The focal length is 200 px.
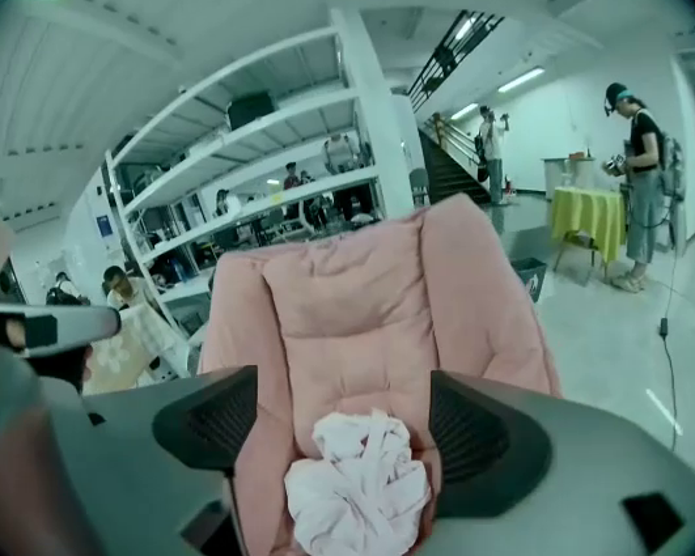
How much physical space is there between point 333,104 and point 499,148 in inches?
126.97

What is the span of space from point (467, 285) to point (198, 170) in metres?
1.628

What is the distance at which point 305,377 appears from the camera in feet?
1.333

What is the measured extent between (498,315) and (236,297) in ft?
1.680

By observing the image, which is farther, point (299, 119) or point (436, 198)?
point (436, 198)

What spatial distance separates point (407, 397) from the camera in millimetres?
371

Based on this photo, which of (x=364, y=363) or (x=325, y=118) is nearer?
(x=364, y=363)

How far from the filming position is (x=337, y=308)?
41.0 cm

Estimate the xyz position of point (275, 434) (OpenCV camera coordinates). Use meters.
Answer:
(-0.156, 0.343, 0.350)

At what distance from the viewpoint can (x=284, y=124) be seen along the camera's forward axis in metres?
0.941

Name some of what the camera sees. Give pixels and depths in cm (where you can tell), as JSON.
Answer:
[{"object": "seat cushion", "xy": [363, 314], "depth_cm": 40.8}, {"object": "cloth", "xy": [359, 500]}]

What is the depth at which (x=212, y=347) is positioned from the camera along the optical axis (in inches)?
14.21

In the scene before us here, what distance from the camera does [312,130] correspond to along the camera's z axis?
1177 millimetres

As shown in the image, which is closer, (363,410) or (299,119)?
(363,410)

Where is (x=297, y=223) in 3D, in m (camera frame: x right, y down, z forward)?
(-0.542, -0.601, 2.081)

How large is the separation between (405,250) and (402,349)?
0.209 metres

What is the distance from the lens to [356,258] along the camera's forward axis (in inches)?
16.39

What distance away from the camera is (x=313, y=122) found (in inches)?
40.64
